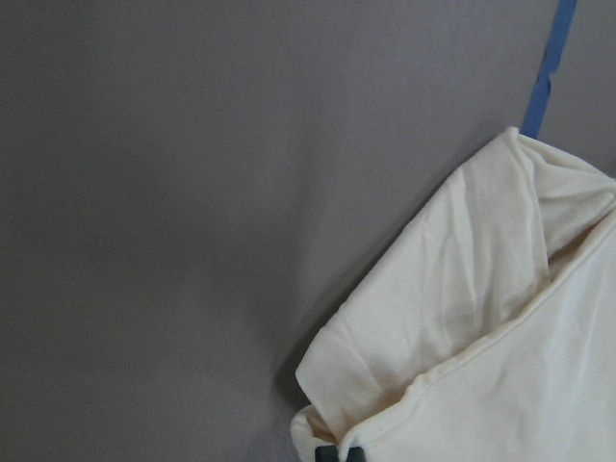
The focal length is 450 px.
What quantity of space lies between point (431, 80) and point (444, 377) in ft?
0.42

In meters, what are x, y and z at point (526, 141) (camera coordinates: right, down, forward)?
(0.098, -0.041, 0.201)

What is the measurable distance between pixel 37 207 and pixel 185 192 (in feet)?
0.17

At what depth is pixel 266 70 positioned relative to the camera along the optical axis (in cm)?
17.5

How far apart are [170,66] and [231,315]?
98mm

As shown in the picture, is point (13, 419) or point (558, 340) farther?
point (558, 340)

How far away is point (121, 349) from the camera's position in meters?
0.17

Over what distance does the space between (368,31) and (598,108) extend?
0.12 metres

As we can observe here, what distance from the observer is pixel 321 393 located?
0.583 ft

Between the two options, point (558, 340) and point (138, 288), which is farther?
point (558, 340)

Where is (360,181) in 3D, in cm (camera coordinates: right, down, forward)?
(2.2, -2.2, 18.7)

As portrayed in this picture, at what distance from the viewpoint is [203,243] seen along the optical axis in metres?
0.17

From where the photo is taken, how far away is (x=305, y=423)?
0.578 ft

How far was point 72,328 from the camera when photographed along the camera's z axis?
0.543 ft

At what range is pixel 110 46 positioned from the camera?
162 millimetres

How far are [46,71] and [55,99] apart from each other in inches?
0.40

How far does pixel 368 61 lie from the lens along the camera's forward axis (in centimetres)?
18.5

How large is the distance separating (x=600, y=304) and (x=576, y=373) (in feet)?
0.11

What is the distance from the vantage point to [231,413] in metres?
0.18

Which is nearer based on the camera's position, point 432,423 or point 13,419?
point 13,419

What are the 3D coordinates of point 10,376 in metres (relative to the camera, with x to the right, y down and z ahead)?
(-0.108, 0.052, 0.161)
